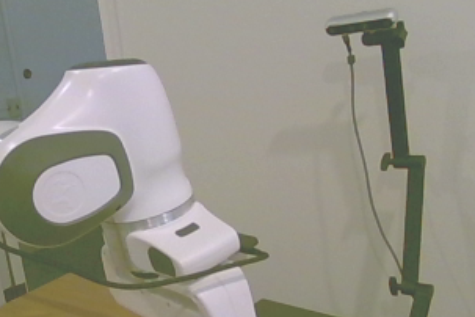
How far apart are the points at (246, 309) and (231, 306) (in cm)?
1.7
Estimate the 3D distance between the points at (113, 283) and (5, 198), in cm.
22.2
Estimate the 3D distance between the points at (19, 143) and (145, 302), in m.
0.218
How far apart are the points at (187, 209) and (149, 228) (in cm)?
3.8
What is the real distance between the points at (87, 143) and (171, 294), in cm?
16.7
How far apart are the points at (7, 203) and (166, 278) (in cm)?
14.9
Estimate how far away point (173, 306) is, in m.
0.553
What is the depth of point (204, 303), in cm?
49.2
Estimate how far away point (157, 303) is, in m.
0.577
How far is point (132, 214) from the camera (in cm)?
51.5
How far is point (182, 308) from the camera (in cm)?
53.9
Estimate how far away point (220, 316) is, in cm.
49.4
